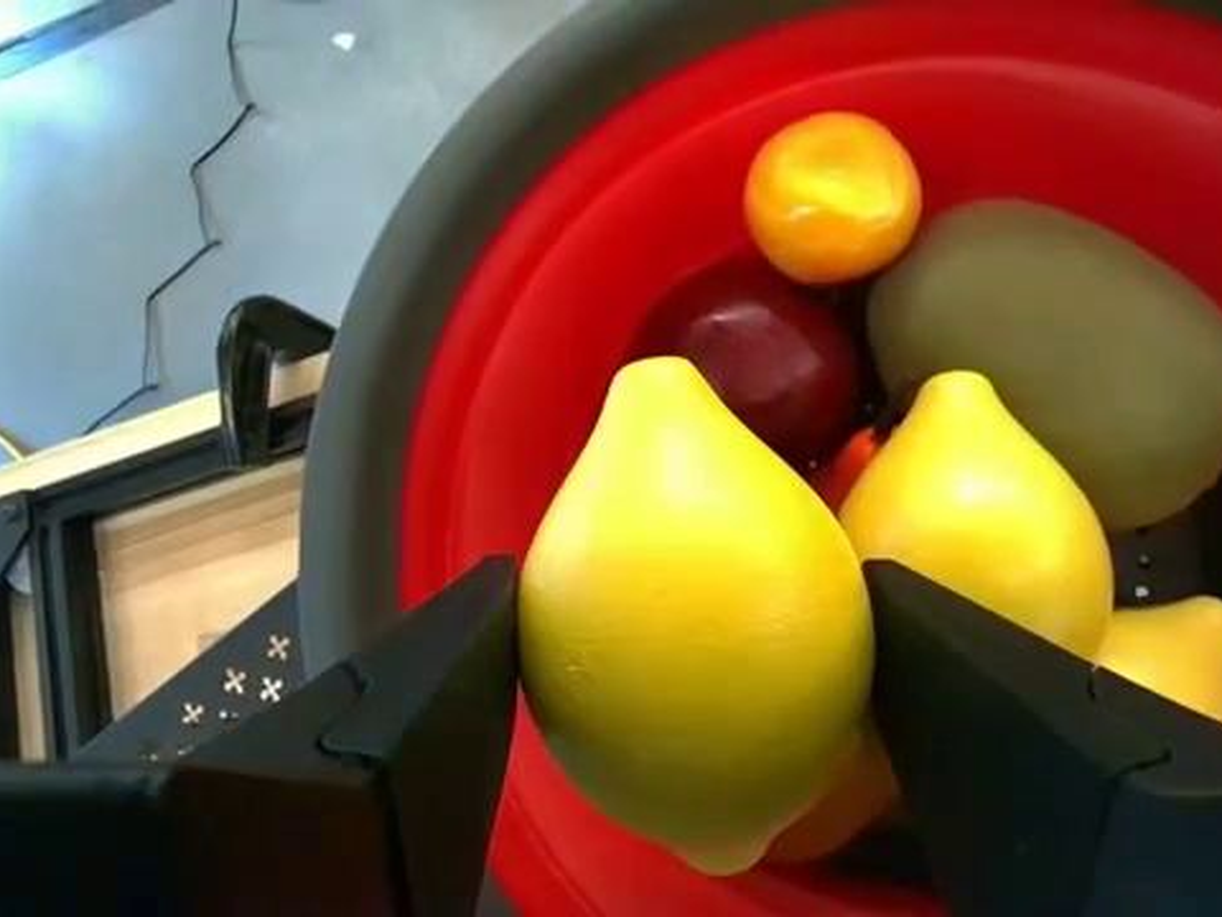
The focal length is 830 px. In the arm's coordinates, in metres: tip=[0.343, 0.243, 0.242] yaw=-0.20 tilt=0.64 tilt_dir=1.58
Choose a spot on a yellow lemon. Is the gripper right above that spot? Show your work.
Yellow lemon: pixel (698, 612)
Where the gripper would land: (687, 609)
Gap right in the image ~ 0.003 m
Gap up in the image ~ -0.003 m
Image right, in the arm's axes = (cos(yaw), sin(yaw)) = (cos(-0.20), sin(-0.20)) = (0.980, -0.199)
Image up, in the arm's axes = (-sin(yaw), cos(yaw)) = (0.199, 0.980)
Move = gap right * image right + gap up * image up = 0.003 * (0.980, -0.199) + (-0.003) * (0.199, 0.980) = (0.002, -0.004) m
Goal = tip + move = (0.343, 0.243) + (0.002, -0.004) = (0.345, 0.239) m
Length of the move = sqrt(0.002**2 + (-0.004)**2) = 0.004 m
Lined up (within 0.02 m)? 0.004 < 0.02, so yes
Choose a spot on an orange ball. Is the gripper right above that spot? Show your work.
Orange ball: pixel (833, 194)
Where the gripper would land: (687, 609)
Gap right in the image ~ 0.027 m
Gap up in the image ~ 0.074 m
Image right, in the arm's axes = (cos(yaw), sin(yaw)) = (cos(-0.20), sin(-0.20)) = (0.980, -0.199)
Image up, in the arm's axes = (-sin(yaw), cos(yaw)) = (0.199, 0.980)
Move = gap right * image right + gap up * image up = 0.027 * (0.980, -0.199) + 0.074 * (0.199, 0.980) = (0.041, 0.067) m
Goal = tip + move = (0.343, 0.243) + (0.041, 0.067) = (0.384, 0.310) m
Length of the move = sqrt(0.041**2 + 0.067**2) = 0.079 m
Lined up (within 0.02 m)? 0.079 >= 0.02, so no
